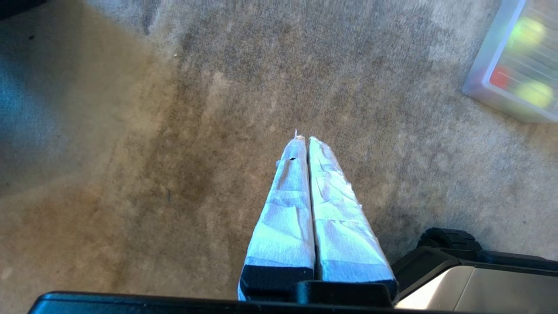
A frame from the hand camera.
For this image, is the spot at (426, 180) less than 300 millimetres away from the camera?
nope
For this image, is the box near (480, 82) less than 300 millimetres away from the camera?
nope
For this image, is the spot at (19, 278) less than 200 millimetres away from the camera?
nope
